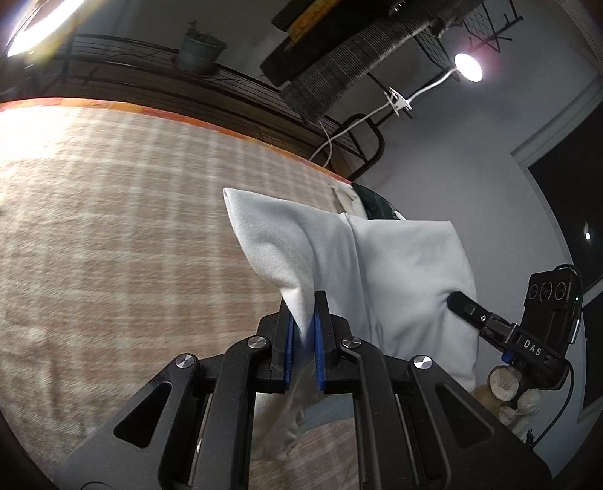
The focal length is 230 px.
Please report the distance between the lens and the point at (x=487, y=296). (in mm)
Its depth is about 790 mm.
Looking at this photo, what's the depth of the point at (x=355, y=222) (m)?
Around 0.189 m.
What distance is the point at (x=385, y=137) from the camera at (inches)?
52.7 in from the camera.
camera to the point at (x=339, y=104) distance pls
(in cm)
The camera is 137.0 cm from the point at (x=339, y=104).
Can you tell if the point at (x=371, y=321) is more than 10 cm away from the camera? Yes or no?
yes
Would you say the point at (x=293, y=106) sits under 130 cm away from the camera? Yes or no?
yes
